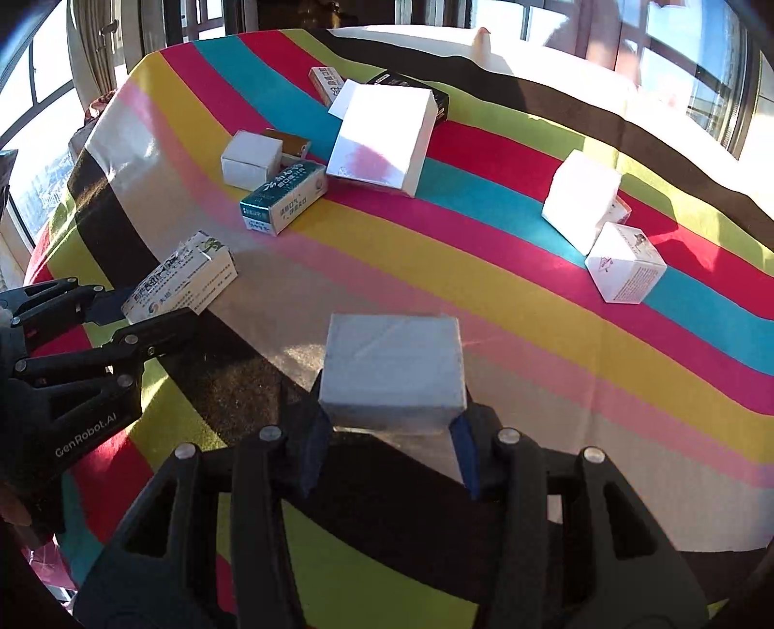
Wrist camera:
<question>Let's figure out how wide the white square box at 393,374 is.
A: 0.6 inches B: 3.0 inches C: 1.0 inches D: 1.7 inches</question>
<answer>D</answer>
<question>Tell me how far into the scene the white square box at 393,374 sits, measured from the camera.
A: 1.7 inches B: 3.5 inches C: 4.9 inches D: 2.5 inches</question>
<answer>B</answer>
